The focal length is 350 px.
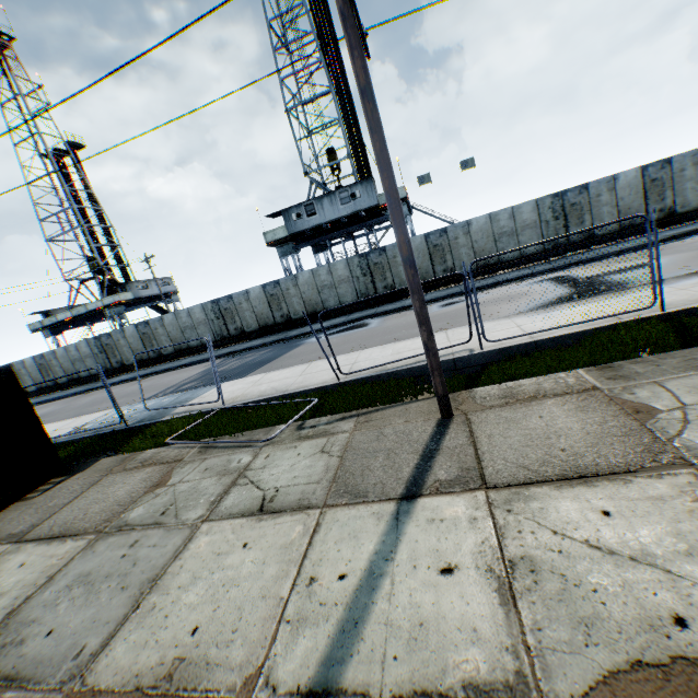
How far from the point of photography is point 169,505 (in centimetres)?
582

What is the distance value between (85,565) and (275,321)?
1989cm

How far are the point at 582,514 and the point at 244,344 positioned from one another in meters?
22.4

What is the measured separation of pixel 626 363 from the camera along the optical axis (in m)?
5.90

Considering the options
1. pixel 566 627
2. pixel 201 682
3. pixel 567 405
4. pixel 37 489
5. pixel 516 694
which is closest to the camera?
pixel 516 694

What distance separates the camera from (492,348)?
8533 mm

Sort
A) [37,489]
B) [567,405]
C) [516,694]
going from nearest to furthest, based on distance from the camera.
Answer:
[516,694], [567,405], [37,489]

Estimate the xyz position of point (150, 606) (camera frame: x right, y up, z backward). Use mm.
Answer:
(-2179, -2825, -3840)

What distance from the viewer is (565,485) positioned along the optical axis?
148 inches

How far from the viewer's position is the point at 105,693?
3.05m

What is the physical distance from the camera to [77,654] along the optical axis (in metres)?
3.52

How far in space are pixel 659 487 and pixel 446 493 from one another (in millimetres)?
2036

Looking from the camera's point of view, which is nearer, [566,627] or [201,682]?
[566,627]

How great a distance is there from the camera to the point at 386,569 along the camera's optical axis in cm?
341

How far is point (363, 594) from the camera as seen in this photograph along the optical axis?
3227 mm

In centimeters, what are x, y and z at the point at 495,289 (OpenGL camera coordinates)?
(711, 291, -1706)

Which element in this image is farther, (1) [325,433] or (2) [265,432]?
(2) [265,432]

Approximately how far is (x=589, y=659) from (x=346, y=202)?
25421 mm

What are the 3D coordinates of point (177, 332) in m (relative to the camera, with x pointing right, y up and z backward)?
(-12.69, 1.26, -25.92)

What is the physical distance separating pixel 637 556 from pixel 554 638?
1.03 metres

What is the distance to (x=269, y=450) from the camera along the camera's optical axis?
6734mm

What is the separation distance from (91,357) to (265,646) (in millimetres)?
32207

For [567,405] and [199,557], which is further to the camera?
[567,405]
